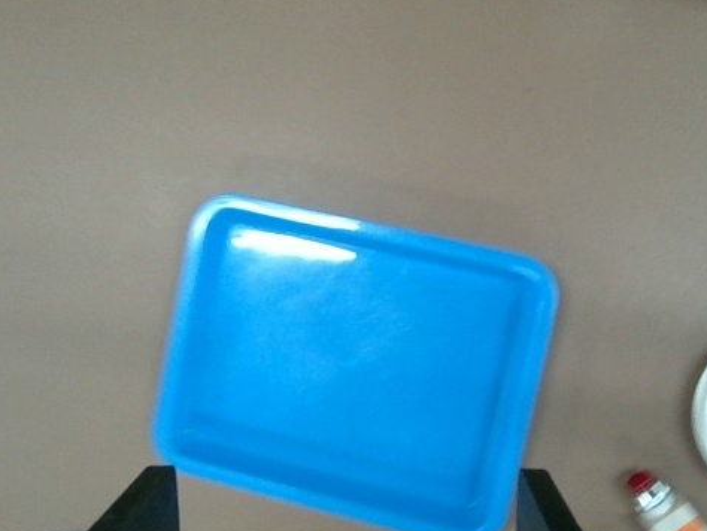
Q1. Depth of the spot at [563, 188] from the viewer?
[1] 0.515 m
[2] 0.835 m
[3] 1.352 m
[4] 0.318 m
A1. [1]

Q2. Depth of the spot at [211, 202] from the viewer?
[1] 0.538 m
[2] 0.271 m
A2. [1]

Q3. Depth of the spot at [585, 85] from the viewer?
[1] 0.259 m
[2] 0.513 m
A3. [2]

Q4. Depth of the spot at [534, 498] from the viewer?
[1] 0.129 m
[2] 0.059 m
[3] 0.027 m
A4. [1]

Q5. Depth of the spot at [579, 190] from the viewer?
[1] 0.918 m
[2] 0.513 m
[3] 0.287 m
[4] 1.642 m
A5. [2]

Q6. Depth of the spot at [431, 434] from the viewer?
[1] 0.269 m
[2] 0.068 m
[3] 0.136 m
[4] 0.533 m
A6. [4]

